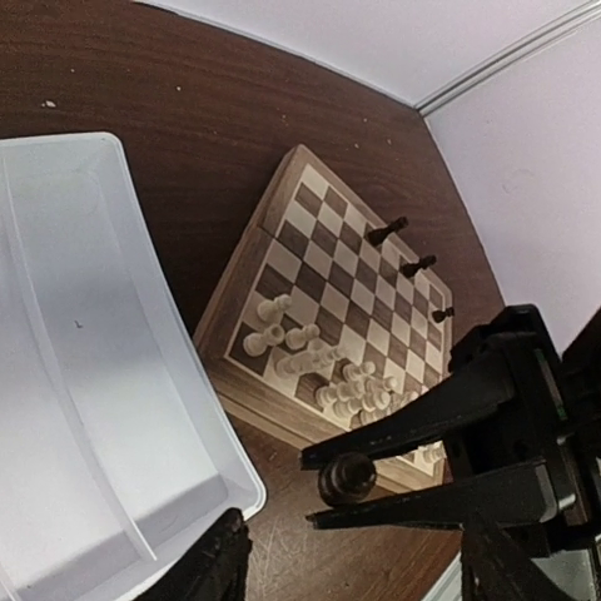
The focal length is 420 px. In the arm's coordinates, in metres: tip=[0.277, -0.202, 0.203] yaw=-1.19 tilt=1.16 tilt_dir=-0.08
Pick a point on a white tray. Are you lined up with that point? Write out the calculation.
White tray: at (92, 451)
Where the gripper would land if lowered vertically: (128, 516)
Gap right in the picture ≈ -0.030 m
Gap up in the picture ≈ 0.033 m
Picture right, in the arm's axes = (cos(yaw), sin(yaw)) = (cos(-1.19), sin(-1.19)) = (0.372, -0.928)
Picture up, in the arm's axes = (-sin(yaw), cos(yaw)) = (0.928, 0.372)
Move = gap right × picture right + gap up × picture up = -0.030 × (0.372, -0.928) + 0.033 × (0.928, 0.372) = (0.019, 0.040) m
Goal = tip + move = (0.277, -0.202) + (0.019, 0.040) = (0.296, -0.162) m
Length of the move = √(0.019² + 0.040²) = 0.044 m
Lined up (within 0.02 m)? 0.044 ≥ 0.02, so no
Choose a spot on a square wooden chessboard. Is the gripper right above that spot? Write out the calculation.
Square wooden chessboard: at (303, 249)
Where the gripper would land if lowered vertically: (128, 516)
Gap right in the picture ≈ 0.097 m
Gap up in the picture ≈ 0.238 m
Picture right, in the arm's axes = (cos(yaw), sin(yaw)) = (cos(-1.19), sin(-1.19)) = (0.372, -0.928)
Picture up, in the arm's axes = (-sin(yaw), cos(yaw)) = (0.928, 0.372)
Move = gap right × picture right + gap up × picture up = 0.097 × (0.372, -0.928) + 0.238 × (0.928, 0.372) = (0.257, -0.001) m
Goal = tip + move = (0.277, -0.202) + (0.257, -0.001) = (0.534, -0.203) m
Length of the move = √(0.257² + (-0.001)²) = 0.257 m
Lined up (within 0.02 m)? 0.257 ≥ 0.02, so no
